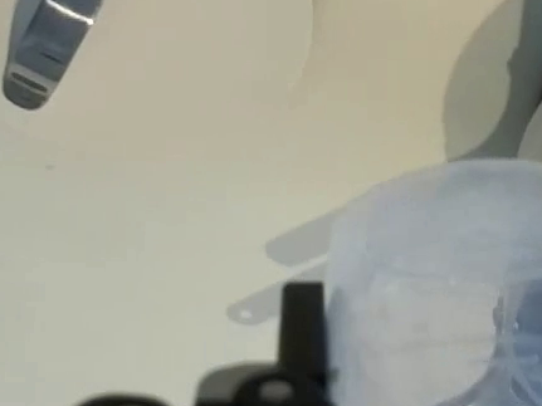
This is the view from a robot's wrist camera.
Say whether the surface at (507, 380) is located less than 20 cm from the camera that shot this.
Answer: Yes.
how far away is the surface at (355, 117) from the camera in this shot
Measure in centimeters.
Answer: 44.6 cm.
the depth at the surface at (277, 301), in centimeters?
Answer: 58.4 cm.
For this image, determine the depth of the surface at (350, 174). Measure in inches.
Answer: 18.8 in.
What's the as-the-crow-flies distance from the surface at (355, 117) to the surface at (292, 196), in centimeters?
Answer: 7.3 cm.
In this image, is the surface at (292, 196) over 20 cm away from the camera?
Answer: Yes.
